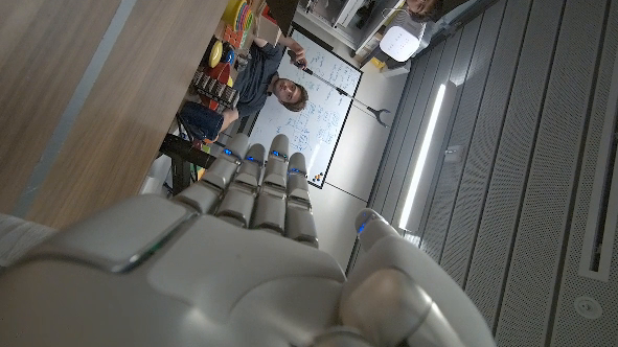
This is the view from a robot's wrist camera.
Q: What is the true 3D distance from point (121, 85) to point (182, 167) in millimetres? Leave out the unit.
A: 304
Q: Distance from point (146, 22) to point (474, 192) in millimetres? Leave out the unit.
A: 1741
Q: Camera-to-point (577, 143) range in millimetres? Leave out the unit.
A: 1069
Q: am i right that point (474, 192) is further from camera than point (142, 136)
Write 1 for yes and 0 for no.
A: 1
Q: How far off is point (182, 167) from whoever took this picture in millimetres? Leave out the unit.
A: 568
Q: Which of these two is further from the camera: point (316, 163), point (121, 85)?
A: point (316, 163)
